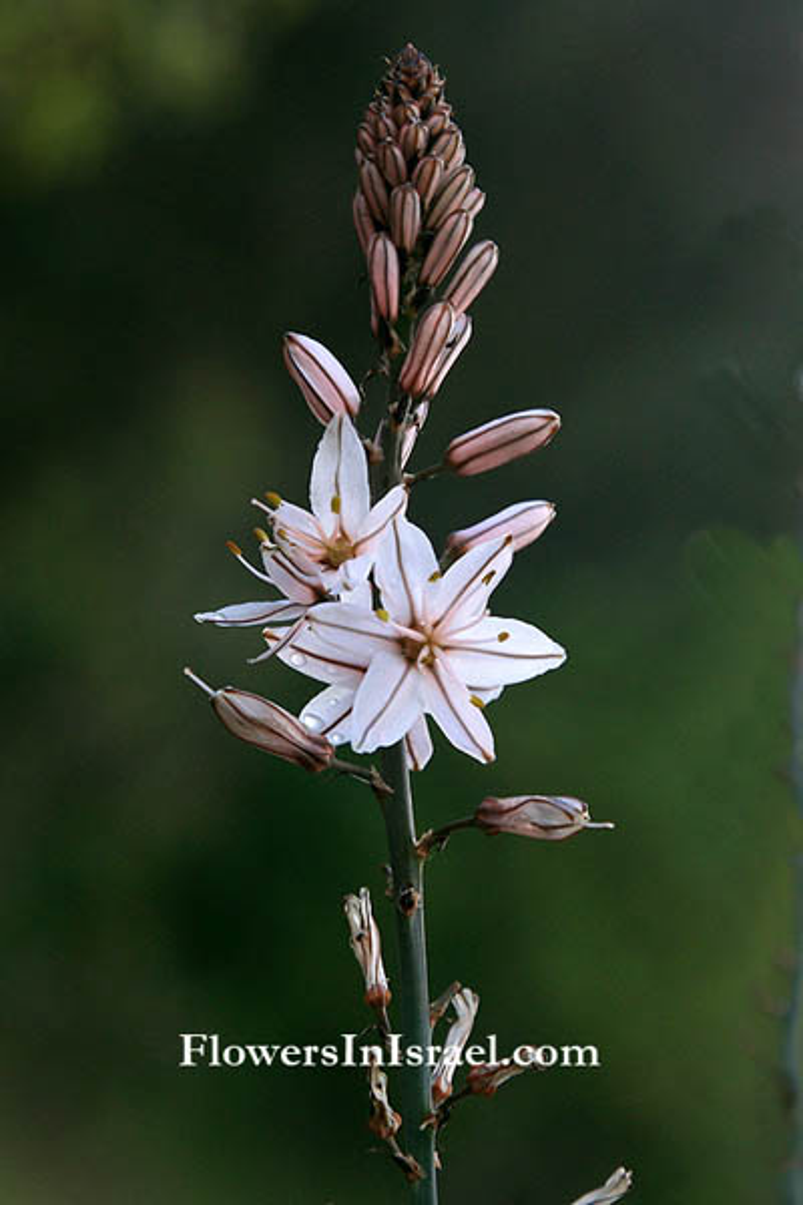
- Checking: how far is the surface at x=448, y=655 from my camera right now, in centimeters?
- 23.7 centimeters
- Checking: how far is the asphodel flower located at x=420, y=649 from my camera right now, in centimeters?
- 23.3 centimeters
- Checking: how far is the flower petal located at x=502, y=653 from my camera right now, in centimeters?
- 23.9 centimeters
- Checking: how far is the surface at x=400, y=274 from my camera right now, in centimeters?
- 25.6 centimeters
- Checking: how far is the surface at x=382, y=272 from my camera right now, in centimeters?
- 25.1 centimeters
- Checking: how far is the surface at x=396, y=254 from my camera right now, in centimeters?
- 25.2 centimeters
